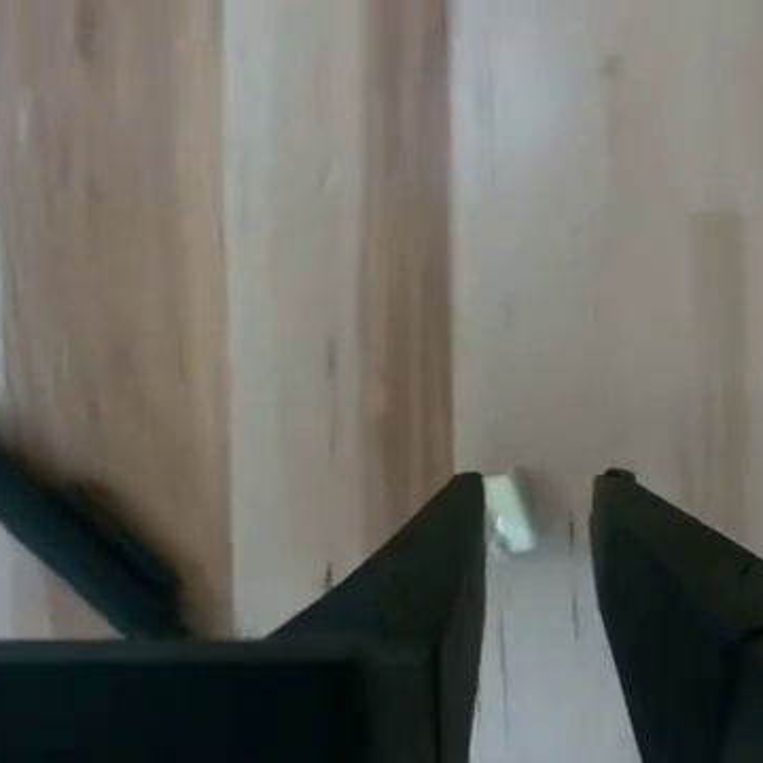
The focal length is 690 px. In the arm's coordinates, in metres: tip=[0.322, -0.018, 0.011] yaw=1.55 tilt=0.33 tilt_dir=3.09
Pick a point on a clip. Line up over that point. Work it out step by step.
Clip: pixel (509, 516)
Where the gripper would land: (536, 482)
Offset right in the image ≈ -0.005 m
Offset up in the image ≈ -0.007 m
Image right, in the arm's axes = (cos(yaw), sin(yaw)) = (cos(1.55), sin(1.55)) = (0.021, 1.000)
Image up, in the arm's axes = (-sin(yaw), cos(yaw)) = (-1.000, 0.021)
Move = offset right * image right + offset up * image up = -0.005 * (0.021, 1.000) + (-0.007) * (-1.000, 0.021) = (0.007, -0.005) m
New position = tip + move = (0.322, -0.018) + (0.007, -0.005) = (0.329, -0.023) m
Distance to move = sqrt(0.007^2 + (-0.005)^2) = 0.009 m
Lined up to begin with (within 0.02 m)? 0.009 < 0.02, so yes
